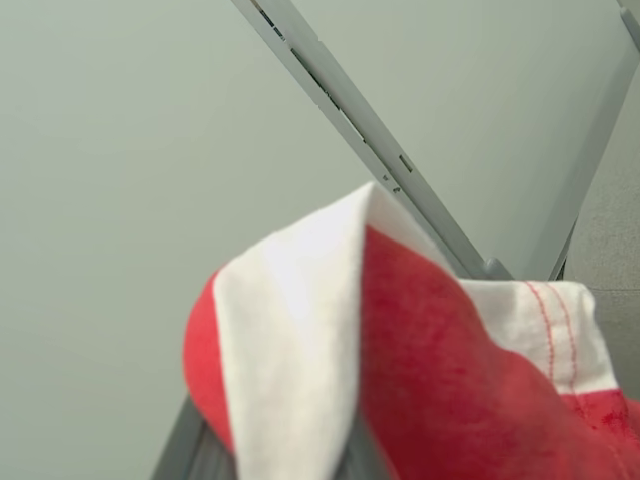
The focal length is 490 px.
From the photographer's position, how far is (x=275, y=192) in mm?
640

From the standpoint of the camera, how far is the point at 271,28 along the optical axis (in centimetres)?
67.5

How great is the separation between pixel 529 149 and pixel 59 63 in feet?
2.837

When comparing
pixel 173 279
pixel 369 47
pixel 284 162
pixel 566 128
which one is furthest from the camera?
pixel 566 128

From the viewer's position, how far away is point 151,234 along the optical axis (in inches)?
20.42

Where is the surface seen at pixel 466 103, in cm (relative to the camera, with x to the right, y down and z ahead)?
(25.6, -24.0, 91.7)

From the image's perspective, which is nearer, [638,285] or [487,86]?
[638,285]

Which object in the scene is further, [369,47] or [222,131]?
[369,47]

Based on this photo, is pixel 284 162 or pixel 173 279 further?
pixel 284 162

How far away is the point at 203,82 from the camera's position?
1.926 ft

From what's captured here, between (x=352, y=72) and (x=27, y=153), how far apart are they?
19.14 inches

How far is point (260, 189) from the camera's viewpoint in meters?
0.626

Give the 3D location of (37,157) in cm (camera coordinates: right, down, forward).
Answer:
(-26.8, -7.9, 44.2)

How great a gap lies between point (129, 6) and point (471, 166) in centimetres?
61.9

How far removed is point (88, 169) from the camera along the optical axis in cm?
47.7

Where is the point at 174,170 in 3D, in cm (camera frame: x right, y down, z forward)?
(-16.4, -7.9, 54.8)

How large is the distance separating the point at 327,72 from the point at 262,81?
124 mm

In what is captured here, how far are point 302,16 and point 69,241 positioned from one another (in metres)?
0.455

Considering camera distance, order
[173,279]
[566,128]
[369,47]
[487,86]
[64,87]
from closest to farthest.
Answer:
[64,87] < [173,279] < [369,47] < [487,86] < [566,128]

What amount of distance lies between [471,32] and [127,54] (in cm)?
62.8

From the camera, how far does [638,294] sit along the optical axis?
513mm

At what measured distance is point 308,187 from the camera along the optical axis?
0.677 meters

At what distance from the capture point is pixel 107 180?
490 mm
